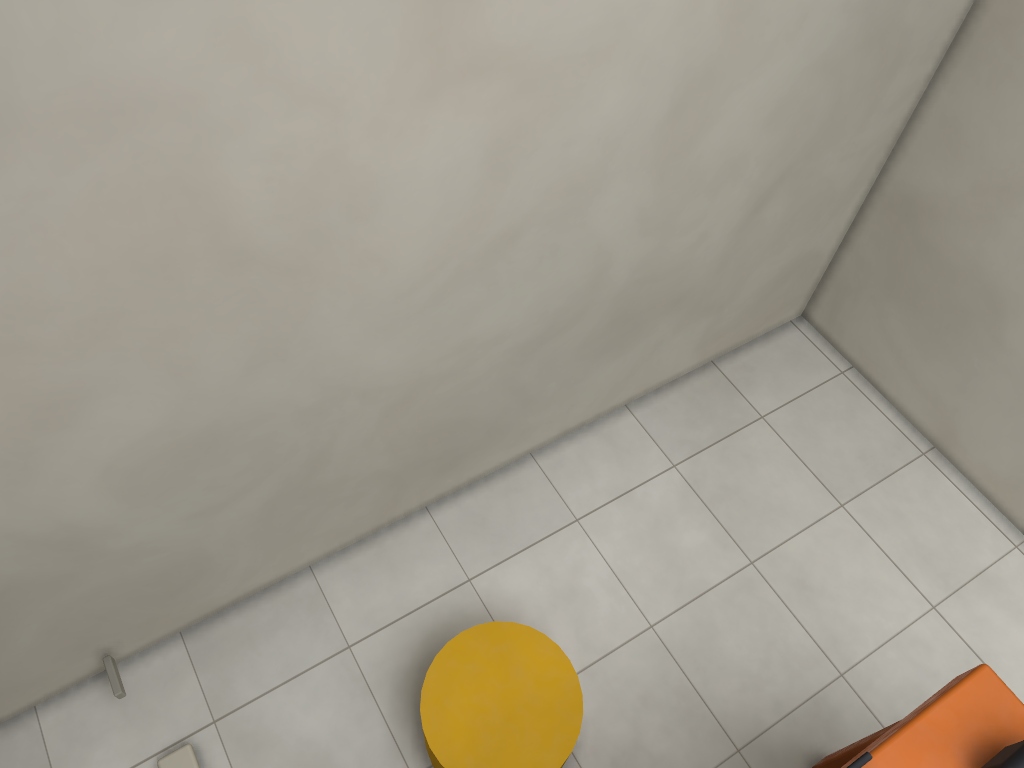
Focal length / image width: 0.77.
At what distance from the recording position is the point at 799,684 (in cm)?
202.9

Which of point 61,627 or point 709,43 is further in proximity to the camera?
point 61,627

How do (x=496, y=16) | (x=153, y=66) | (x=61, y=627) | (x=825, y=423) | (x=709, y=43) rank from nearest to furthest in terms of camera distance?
1. (x=153, y=66)
2. (x=496, y=16)
3. (x=709, y=43)
4. (x=61, y=627)
5. (x=825, y=423)

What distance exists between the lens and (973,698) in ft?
4.339

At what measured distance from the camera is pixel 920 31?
179.0 centimetres

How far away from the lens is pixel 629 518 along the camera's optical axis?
89.23 inches

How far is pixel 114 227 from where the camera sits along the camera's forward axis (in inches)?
41.94

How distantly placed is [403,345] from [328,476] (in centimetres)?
42.1

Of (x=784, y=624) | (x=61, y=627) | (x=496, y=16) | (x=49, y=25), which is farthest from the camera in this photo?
(x=784, y=624)

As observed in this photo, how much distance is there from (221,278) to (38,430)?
38.3cm

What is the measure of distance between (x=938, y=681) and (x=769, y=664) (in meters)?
0.437

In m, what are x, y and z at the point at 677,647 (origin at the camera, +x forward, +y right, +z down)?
(2.065, 0.429, 0.683)

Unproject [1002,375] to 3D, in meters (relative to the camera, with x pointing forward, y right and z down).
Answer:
(2.151, 1.324, -0.023)

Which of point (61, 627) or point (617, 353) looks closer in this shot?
point (61, 627)

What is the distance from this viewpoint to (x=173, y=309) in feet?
4.019

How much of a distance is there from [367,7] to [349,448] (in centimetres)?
101.6

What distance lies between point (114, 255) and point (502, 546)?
136.8 cm

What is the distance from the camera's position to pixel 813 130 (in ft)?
6.104

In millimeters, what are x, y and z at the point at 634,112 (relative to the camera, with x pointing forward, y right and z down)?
(1466, 225, -499)

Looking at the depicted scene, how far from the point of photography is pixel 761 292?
2.407m

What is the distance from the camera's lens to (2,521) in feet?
4.496

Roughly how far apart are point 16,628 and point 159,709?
0.434m

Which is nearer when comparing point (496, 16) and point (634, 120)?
point (496, 16)
